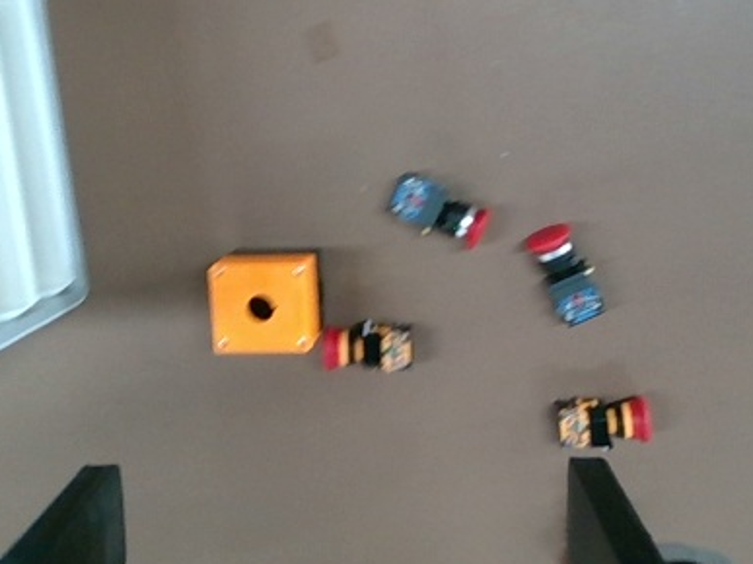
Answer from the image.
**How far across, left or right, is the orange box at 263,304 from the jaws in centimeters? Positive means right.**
-9.7

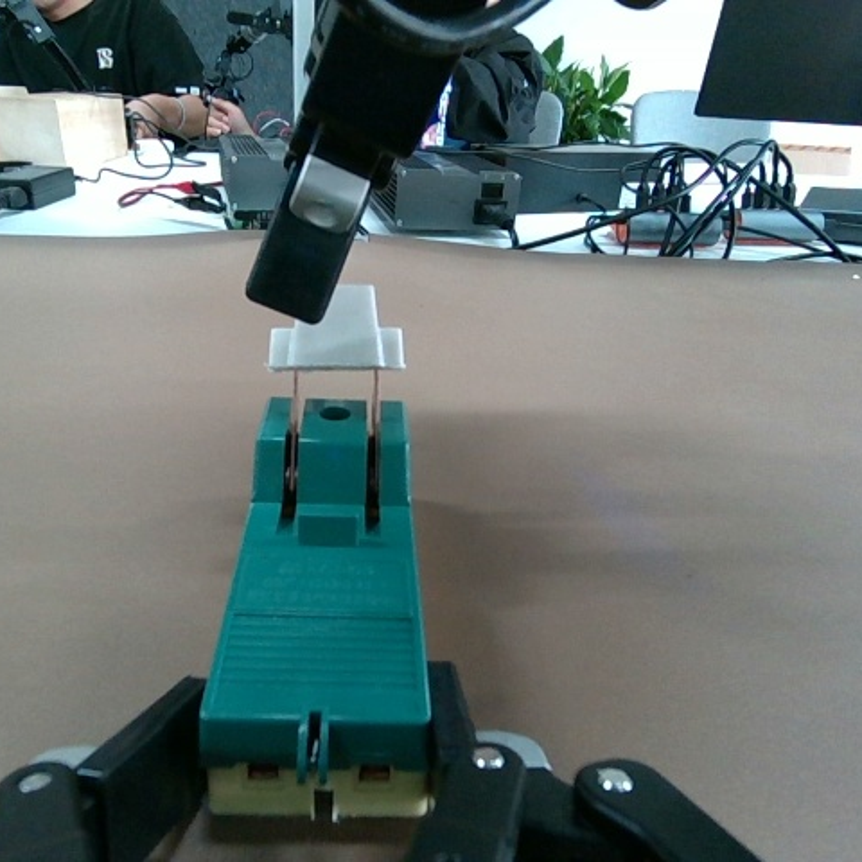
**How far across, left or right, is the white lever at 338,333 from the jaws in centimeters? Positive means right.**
0.4

